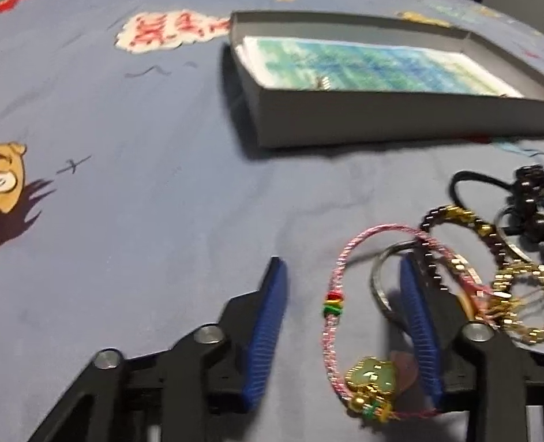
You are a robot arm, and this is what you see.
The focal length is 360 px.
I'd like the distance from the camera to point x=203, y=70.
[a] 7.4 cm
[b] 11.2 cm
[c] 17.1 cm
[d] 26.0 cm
[d]
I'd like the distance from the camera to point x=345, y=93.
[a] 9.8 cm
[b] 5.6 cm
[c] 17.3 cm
[c]
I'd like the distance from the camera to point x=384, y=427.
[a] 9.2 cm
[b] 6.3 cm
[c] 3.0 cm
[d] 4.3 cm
[a]
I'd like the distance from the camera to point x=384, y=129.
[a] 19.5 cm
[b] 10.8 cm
[a]
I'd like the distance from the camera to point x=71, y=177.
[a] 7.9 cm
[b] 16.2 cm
[b]
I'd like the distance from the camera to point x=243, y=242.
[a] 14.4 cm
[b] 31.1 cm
[a]
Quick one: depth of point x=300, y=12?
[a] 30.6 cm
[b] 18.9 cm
[a]
